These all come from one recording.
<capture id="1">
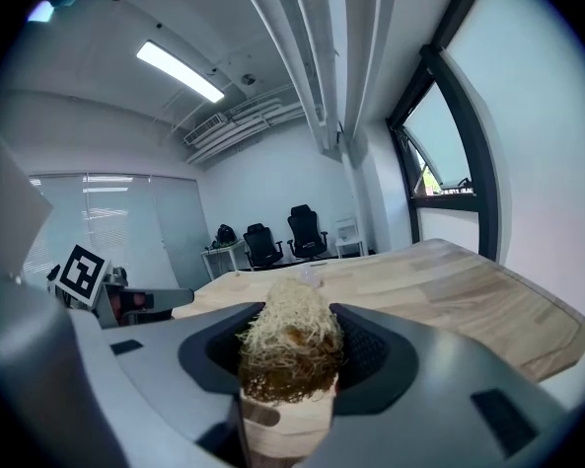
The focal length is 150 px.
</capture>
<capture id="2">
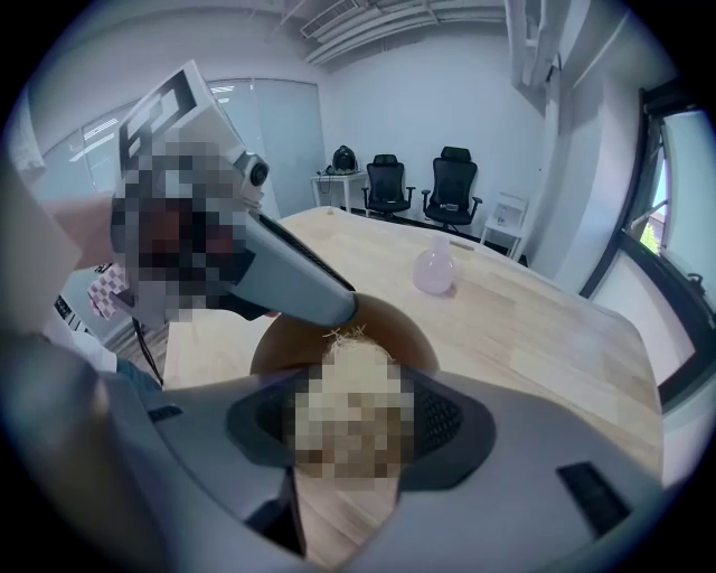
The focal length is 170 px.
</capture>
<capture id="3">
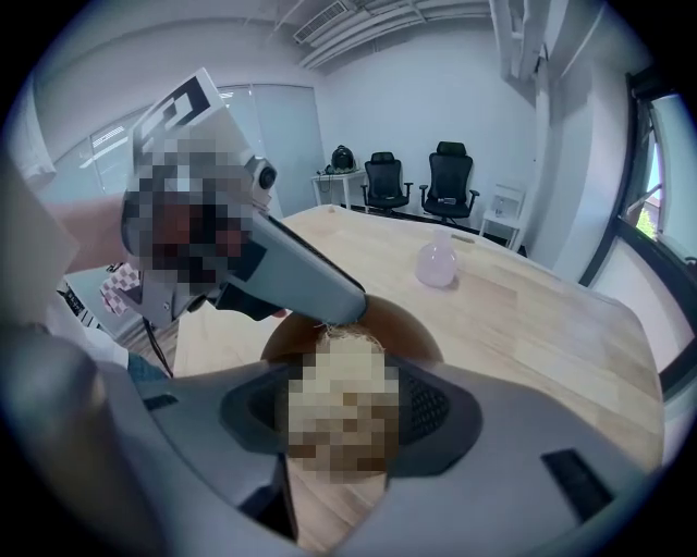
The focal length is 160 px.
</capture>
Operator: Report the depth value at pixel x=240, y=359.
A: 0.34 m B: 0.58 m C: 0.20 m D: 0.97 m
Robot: C: 0.20 m
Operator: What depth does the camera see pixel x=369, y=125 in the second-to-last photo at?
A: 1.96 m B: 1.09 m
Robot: A: 1.96 m
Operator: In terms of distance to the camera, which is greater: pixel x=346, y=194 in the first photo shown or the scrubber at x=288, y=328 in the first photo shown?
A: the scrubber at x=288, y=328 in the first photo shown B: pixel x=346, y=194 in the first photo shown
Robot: B: pixel x=346, y=194 in the first photo shown
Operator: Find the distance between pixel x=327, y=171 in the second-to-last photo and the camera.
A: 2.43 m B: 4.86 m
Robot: A: 2.43 m
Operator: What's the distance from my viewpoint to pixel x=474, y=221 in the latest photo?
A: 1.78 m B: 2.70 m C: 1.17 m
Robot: A: 1.78 m
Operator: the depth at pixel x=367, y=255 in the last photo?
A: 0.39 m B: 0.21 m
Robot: A: 0.39 m
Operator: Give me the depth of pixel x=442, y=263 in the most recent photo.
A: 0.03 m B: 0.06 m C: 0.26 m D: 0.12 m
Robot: C: 0.26 m
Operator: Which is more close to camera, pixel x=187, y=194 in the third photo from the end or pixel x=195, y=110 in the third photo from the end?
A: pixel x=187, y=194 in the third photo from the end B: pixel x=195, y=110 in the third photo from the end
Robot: B: pixel x=195, y=110 in the third photo from the end
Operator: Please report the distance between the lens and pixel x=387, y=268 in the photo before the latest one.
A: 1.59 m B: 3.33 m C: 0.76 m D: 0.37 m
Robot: D: 0.37 m
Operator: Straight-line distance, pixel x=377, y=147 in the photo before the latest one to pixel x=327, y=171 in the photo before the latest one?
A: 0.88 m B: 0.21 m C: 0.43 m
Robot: A: 0.88 m
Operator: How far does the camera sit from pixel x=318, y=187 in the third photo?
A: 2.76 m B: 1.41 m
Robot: A: 2.76 m
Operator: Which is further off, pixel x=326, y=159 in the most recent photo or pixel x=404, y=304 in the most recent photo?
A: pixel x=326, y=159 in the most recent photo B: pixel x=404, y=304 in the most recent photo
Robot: A: pixel x=326, y=159 in the most recent photo
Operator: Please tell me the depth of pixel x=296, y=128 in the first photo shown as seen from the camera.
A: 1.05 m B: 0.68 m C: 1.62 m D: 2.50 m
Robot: D: 2.50 m
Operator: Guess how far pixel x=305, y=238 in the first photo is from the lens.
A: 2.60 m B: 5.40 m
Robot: A: 2.60 m
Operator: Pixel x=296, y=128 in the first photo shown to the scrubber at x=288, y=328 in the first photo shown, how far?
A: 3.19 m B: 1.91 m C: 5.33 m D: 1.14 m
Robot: A: 3.19 m
